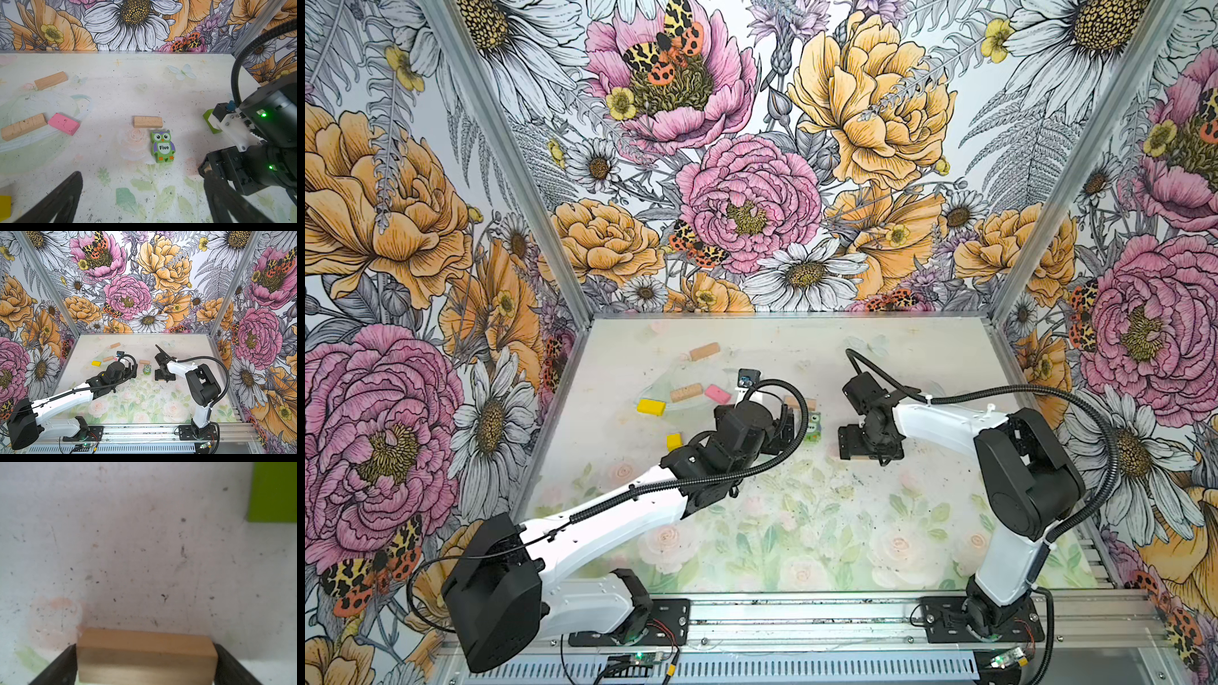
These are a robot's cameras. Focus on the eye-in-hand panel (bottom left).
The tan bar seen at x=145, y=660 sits 13 mm from the gripper's fingertips.
